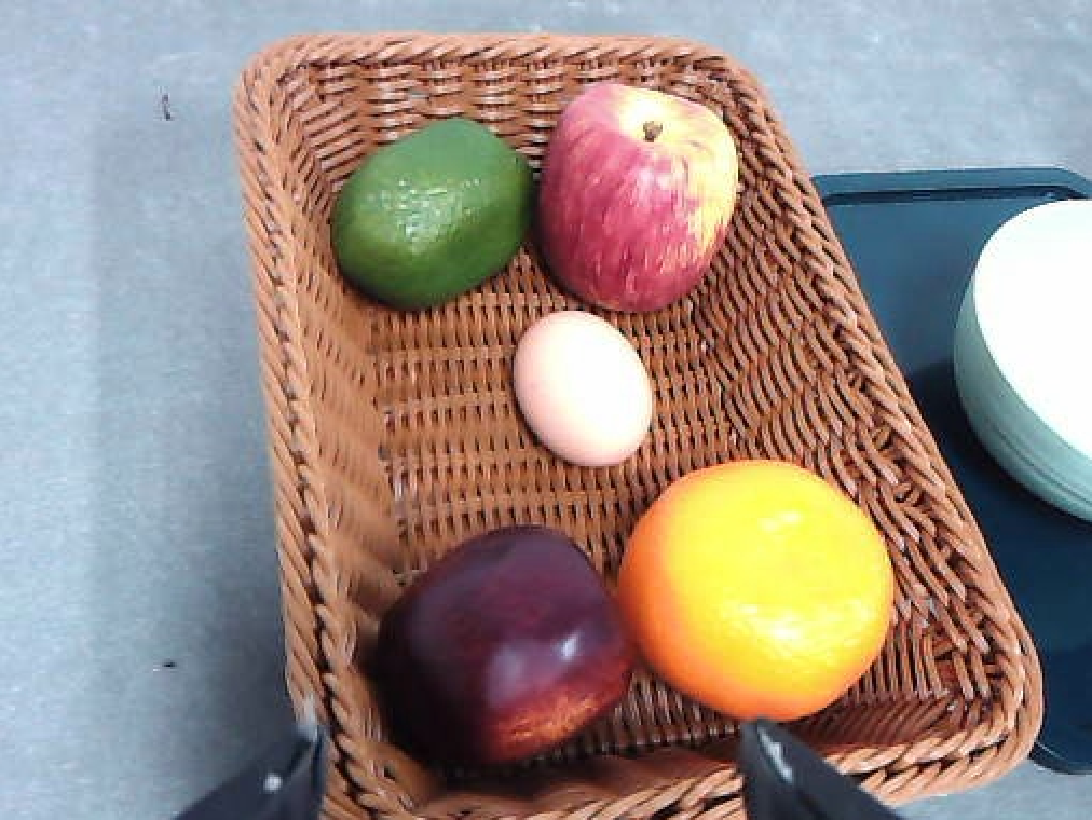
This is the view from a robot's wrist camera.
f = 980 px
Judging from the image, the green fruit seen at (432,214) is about 7.6 centimeters long.
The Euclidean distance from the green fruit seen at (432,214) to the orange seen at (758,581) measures 16.5 centimeters.
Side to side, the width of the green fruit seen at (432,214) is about 5.4 centimeters.
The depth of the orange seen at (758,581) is 26.2 centimeters.
